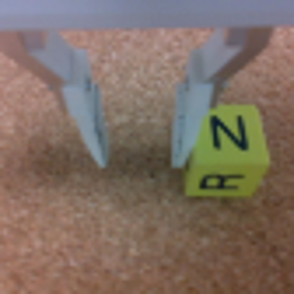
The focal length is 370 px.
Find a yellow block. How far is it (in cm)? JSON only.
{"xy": [229, 155], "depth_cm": 16.4}
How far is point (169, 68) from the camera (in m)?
0.245
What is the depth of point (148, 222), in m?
0.185
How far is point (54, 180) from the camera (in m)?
0.197
